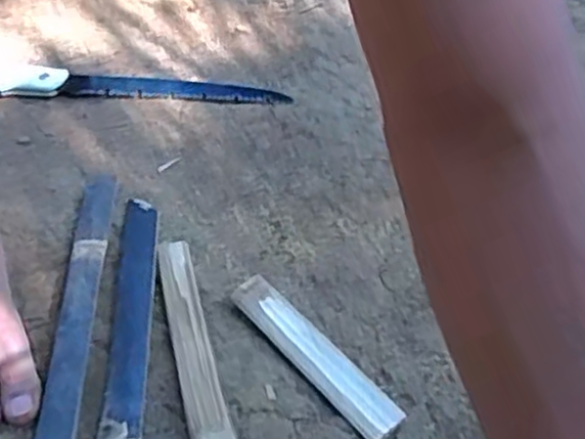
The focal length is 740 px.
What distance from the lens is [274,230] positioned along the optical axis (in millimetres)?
801

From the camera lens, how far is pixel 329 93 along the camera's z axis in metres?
0.957

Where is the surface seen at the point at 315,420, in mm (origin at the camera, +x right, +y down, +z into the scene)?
(18, 162, 635)

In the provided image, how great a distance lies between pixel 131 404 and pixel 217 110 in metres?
0.413

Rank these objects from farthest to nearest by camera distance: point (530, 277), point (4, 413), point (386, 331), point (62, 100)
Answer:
point (62, 100), point (386, 331), point (4, 413), point (530, 277)

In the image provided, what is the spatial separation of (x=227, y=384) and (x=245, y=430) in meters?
0.046

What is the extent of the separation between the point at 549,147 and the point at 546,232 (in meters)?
0.036

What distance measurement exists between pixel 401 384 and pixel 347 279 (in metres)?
0.122

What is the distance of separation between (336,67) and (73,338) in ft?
1.723

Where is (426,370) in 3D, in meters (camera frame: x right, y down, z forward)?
(0.119, 0.132, 0.682)

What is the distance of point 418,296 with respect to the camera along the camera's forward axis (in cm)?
74.1

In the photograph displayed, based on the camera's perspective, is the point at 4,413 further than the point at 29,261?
No

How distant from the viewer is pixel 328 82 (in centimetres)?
97.6

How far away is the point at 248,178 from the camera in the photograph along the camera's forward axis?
2.796ft

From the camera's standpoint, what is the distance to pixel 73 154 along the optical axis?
2.812ft

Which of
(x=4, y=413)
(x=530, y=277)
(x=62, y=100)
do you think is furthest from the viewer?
(x=62, y=100)

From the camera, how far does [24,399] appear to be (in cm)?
62.7

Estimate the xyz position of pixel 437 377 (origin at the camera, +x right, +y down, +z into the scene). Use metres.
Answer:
(0.127, 0.136, 0.677)

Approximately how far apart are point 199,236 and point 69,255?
13.2cm

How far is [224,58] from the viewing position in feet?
3.370

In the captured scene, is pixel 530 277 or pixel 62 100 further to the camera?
pixel 62 100

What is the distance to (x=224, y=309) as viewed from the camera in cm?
71.6
